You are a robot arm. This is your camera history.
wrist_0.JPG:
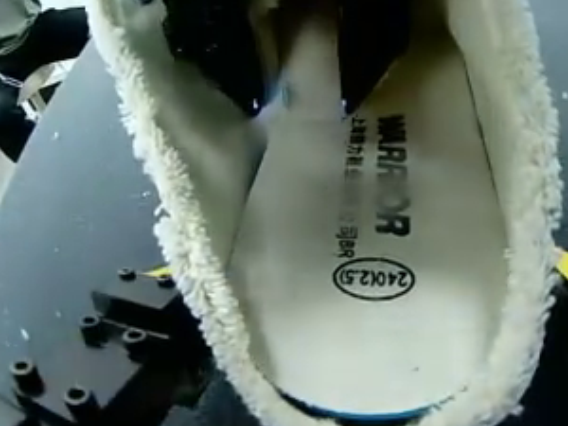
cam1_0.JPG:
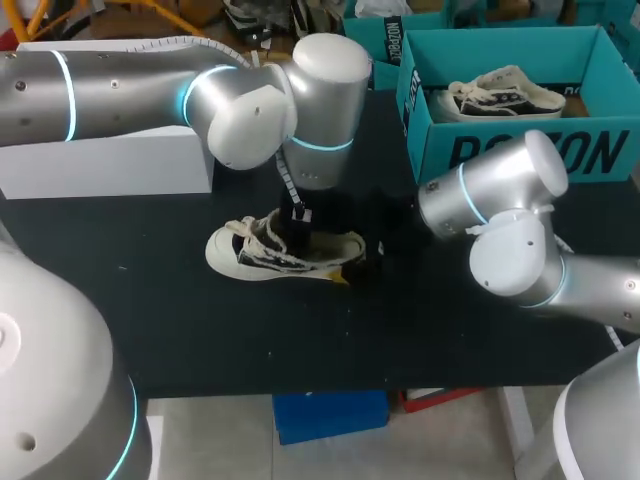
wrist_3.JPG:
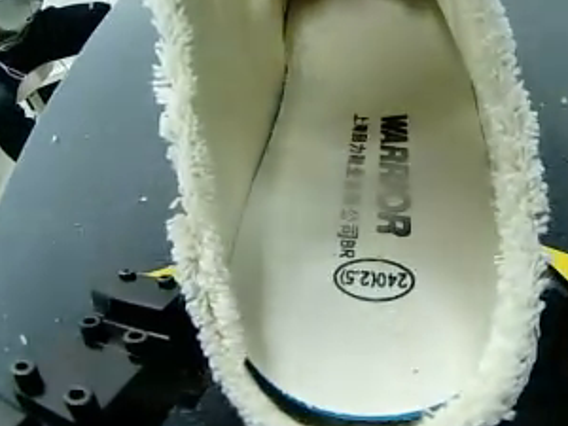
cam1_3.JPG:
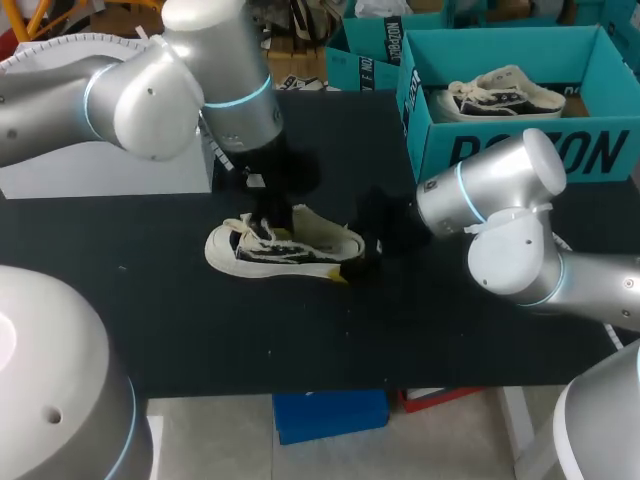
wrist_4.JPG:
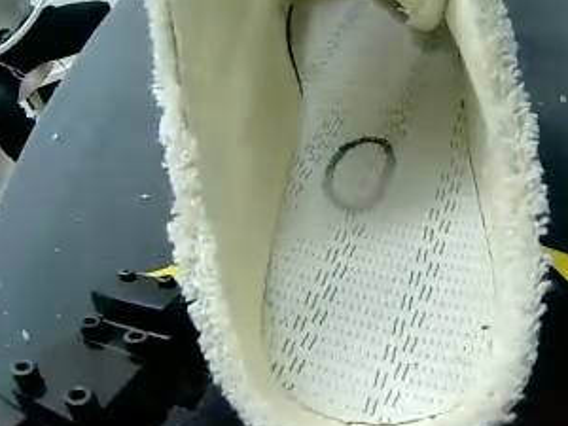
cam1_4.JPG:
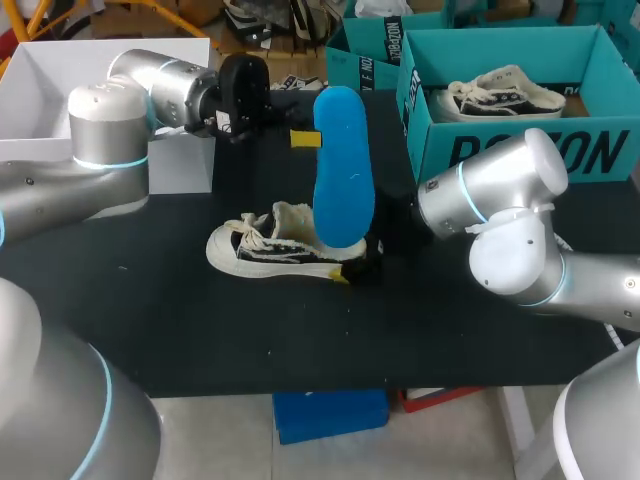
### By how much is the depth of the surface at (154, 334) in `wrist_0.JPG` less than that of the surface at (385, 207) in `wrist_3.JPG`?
1.1 inches

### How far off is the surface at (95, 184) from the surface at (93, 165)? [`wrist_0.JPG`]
approx. 0.6 inches

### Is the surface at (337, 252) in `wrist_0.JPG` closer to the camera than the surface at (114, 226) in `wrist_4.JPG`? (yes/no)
yes

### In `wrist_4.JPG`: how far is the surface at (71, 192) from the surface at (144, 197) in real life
approx. 2.0 inches

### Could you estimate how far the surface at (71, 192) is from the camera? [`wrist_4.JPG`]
approx. 7.2 inches

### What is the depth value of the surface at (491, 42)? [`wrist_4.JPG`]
approx. 2.5 inches

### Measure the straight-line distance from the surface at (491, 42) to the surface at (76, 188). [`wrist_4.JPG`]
approx. 7.5 inches

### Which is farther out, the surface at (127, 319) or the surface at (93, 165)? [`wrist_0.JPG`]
the surface at (93, 165)

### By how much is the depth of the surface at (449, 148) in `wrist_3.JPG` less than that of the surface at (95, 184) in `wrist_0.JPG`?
2.9 inches

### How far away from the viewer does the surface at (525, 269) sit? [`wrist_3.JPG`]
approx. 2.4 inches

